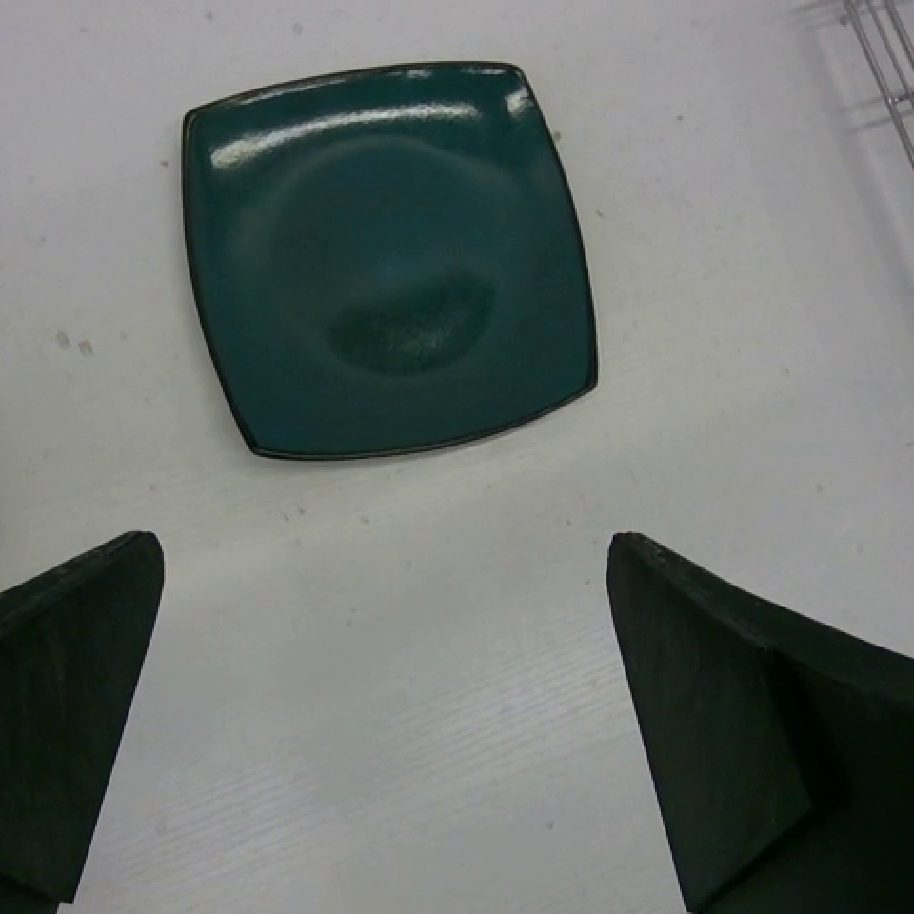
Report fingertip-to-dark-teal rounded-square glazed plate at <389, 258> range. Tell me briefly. I estimate 0.229 m.
